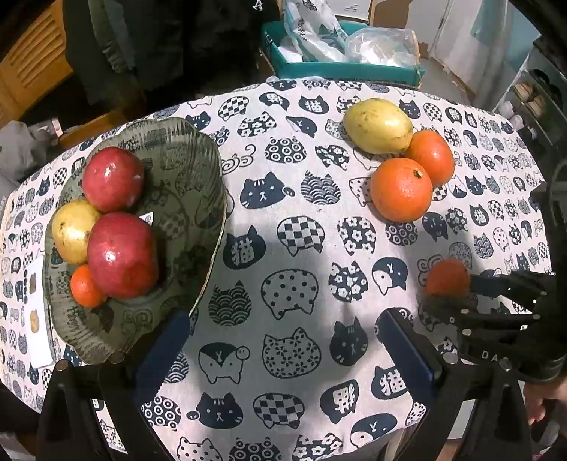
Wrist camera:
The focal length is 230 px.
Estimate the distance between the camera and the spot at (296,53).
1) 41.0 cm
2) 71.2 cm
1
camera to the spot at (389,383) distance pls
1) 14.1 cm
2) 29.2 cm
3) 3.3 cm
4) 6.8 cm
1
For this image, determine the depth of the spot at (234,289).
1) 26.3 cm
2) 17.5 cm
2
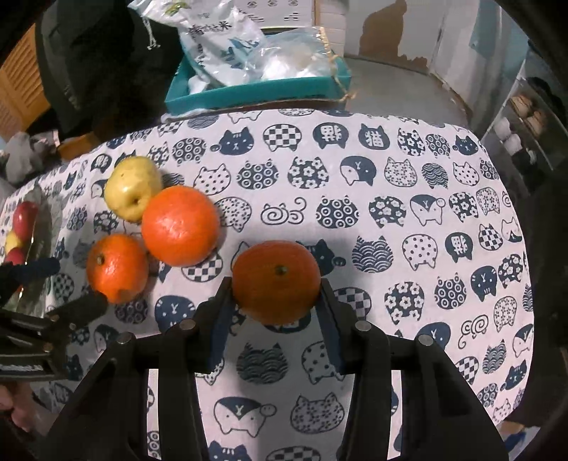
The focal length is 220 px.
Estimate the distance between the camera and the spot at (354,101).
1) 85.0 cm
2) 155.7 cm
1
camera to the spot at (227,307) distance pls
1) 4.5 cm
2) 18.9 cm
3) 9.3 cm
3
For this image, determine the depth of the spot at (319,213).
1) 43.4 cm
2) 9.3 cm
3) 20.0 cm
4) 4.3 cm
3
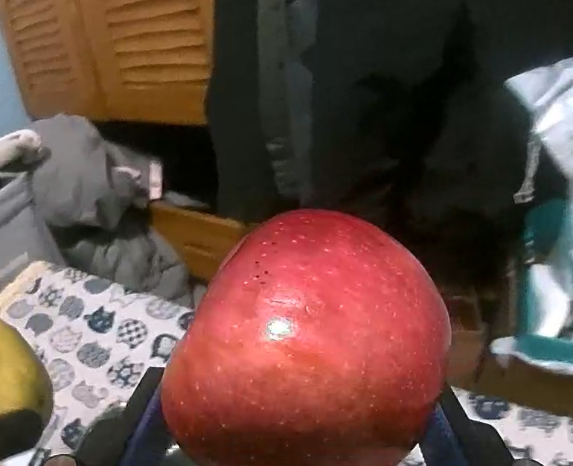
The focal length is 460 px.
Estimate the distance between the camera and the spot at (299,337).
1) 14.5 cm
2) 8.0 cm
2
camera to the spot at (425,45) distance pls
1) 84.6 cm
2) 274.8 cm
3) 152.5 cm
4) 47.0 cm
4
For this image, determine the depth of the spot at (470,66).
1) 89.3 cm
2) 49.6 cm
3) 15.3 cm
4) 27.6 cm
2
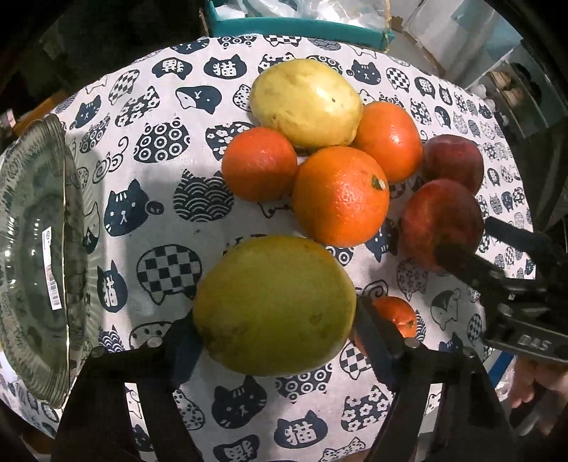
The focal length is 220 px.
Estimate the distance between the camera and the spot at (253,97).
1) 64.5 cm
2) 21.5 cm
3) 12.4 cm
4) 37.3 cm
3
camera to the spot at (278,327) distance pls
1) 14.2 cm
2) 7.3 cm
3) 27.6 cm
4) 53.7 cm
2
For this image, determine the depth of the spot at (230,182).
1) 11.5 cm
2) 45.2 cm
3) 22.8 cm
1
